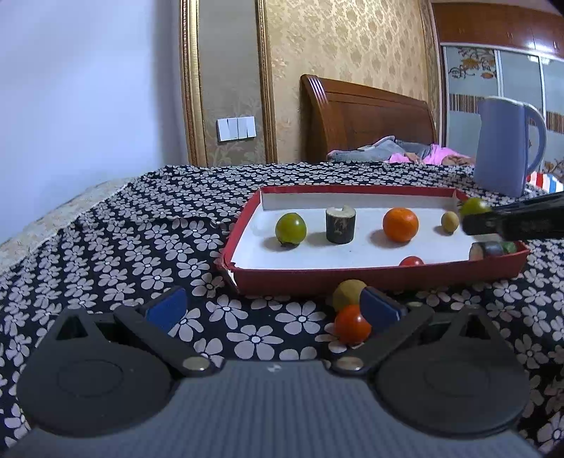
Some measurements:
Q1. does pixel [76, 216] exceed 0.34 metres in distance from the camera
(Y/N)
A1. Y

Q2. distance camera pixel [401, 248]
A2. about 26.9 centimetres

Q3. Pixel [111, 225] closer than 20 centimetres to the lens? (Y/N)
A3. N

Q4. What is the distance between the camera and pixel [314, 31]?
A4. about 115.2 centimetres

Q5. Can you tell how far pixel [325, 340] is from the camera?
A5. about 16.5 centimetres

